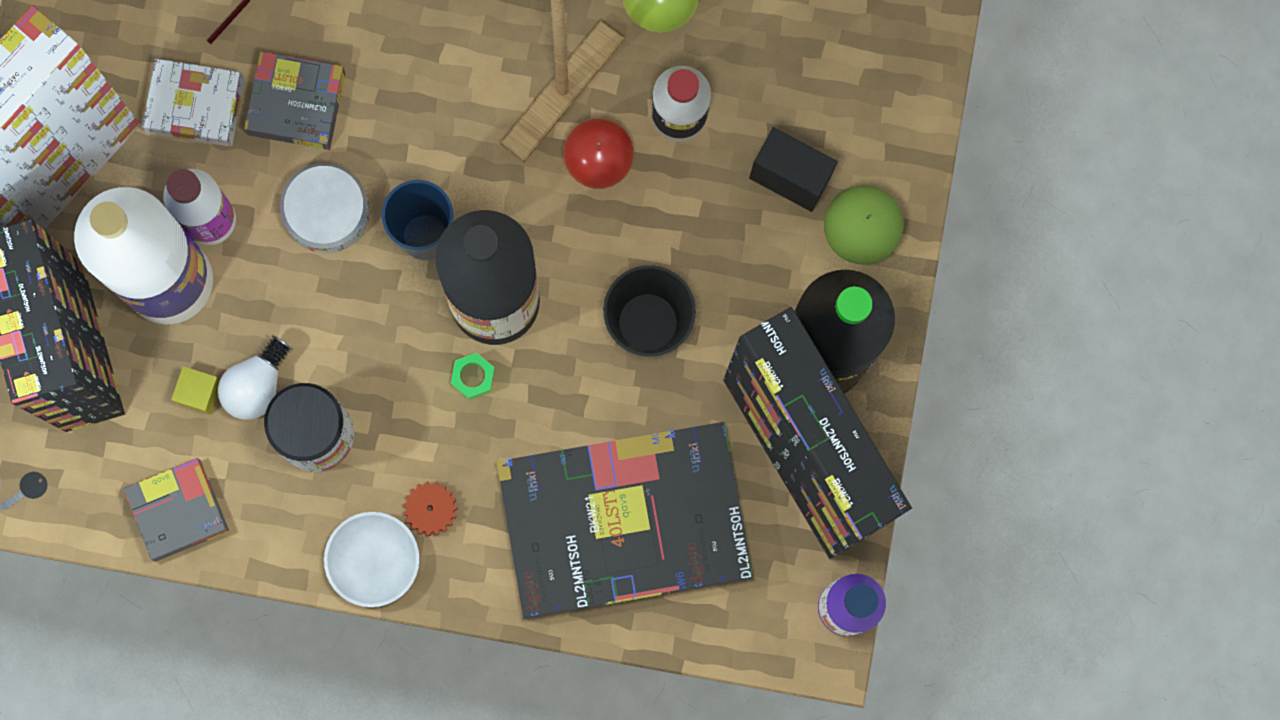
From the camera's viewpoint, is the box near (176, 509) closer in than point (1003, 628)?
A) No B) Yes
B
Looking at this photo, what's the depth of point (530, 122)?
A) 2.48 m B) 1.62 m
A
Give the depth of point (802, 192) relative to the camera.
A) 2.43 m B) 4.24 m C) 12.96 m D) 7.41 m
A
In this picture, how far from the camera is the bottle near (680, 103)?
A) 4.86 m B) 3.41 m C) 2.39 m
C
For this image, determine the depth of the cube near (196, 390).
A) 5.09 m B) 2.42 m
B
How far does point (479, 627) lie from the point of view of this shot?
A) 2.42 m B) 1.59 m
A
